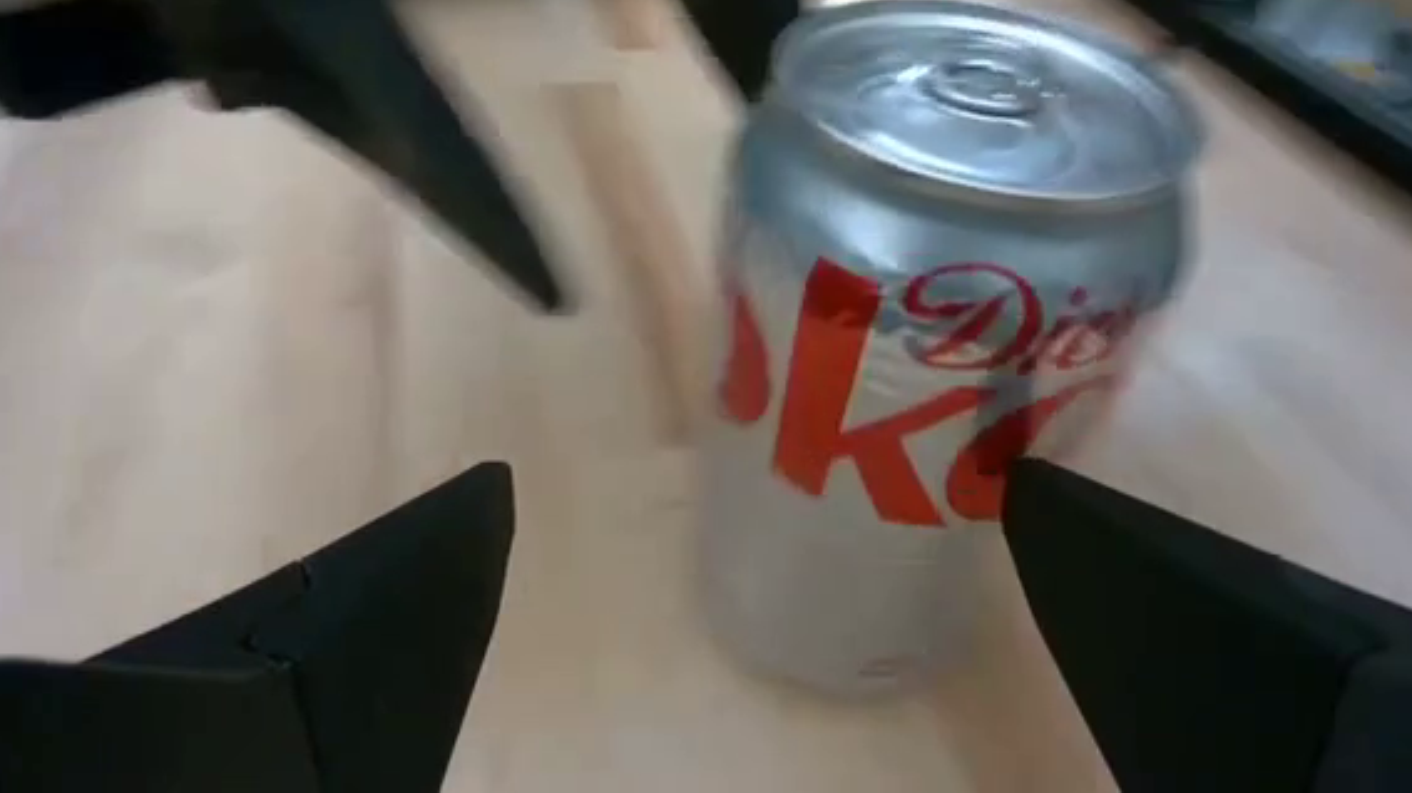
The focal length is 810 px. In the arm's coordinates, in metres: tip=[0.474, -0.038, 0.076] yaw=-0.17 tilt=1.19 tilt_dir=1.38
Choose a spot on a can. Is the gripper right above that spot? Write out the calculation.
Can: pixel (935, 324)
Spot straight below the gripper: (727, 734)
Gap right in the image ≈ 0.017 m
Gap up in the image ≈ 0.003 m
Image right, in the arm's axes = (cos(yaw), sin(yaw)) = (cos(-0.17), sin(-0.17)) = (0.986, -0.169)
Image up, in the arm's axes = (-sin(yaw), cos(yaw)) = (0.169, 0.986)
Move = gap right · image right + gap up · image up = 0.017 · (0.986, -0.169) + 0.003 · (0.169, 0.986) = (0.017, 0.000) m
New position = tip + move = (0.474, -0.038) + (0.017, 0.000) = (0.491, -0.038) m
Distance to move = √(0.017² + 0.000²) = 0.017 m
Lined up (within 0.02 m)? 0.017 < 0.02, so yes
